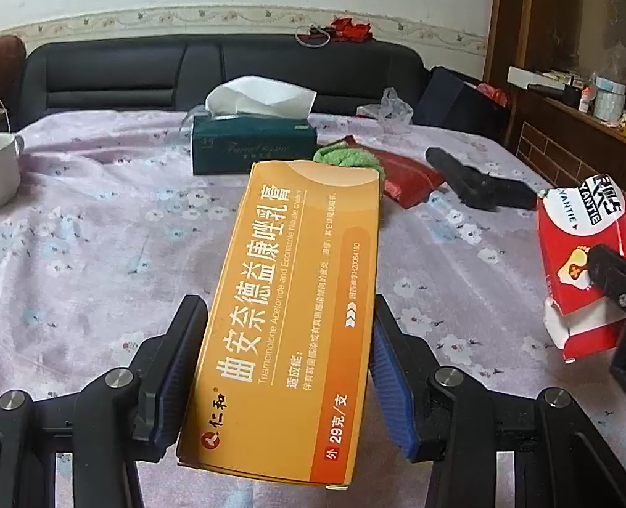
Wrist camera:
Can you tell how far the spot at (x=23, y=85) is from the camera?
119.1 centimetres, roughly.
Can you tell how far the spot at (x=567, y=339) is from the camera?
16.3 centimetres, roughly.
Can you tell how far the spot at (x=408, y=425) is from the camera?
7.2 centimetres, roughly.
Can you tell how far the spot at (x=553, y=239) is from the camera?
17.5 centimetres, roughly.
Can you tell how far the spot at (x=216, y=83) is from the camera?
128.5 centimetres, roughly.
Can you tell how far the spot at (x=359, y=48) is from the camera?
134.0 centimetres, roughly.
